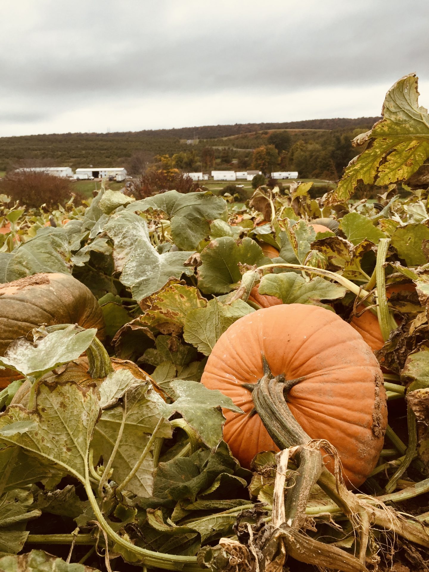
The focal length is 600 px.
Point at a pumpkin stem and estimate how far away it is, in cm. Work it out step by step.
Position in the image: (91, 354)
Edge pixels: (59, 323), (111, 372)
Size in the image = √((111 − 59)² + (372 − 323)²) = 71 px
Actual size ≈ 13.7 cm
Distance = focal length × actual size / size in the image = 600 × 13.7 / 71 = 115.8 cm
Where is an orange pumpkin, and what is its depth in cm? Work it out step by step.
Position in the image: (320, 386)
Edge pixels: (222, 335), (383, 432)
Size in the image = √((383 − 222)² + (432 − 335)²) = 188 px
Actual size ≈ 34.9 cm
Distance = focal length × actual size / size in the image = 600 × 34.9 / 188 = 111.4 cm
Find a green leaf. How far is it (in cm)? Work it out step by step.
Position in the image: (131, 436)
Edge pixels: (127, 489), (136, 379)
Size in the image = √((136 − 127)² + (489 − 379)²) = 110 px
Actual size ≈ 17.8 cm
Distance = focal length × actual size / size in the image = 600 × 17.8 / 110 = 97.1 cm
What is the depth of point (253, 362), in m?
1.145
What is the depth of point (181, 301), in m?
1.348
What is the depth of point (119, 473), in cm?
97.5
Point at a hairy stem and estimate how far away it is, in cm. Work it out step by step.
Position in the image: (381, 292)
Edge pixels: (381, 238), (385, 340)
Size in the image = √((385 − 381)² + (340 − 238)²) = 102 px
Actual size ≈ 21.1 cm
Distance = focal length × actual size / size in the image = 600 × 21.1 / 102 = 124.1 cm
